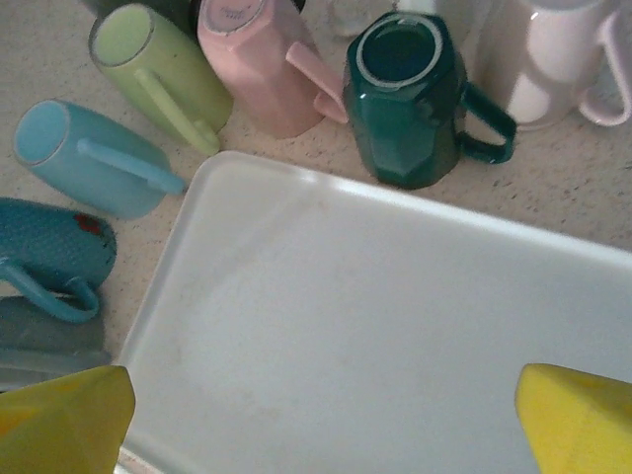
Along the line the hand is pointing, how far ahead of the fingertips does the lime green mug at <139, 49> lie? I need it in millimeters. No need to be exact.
Something like 250 mm.

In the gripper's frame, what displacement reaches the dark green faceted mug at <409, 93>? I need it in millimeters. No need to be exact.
Move 48 mm to the right, 52 mm up and 156 mm forward.

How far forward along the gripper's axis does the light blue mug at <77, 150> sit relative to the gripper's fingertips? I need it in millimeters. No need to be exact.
224 mm ahead.

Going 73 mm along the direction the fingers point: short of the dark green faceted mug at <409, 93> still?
yes

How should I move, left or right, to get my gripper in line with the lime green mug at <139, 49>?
Left.

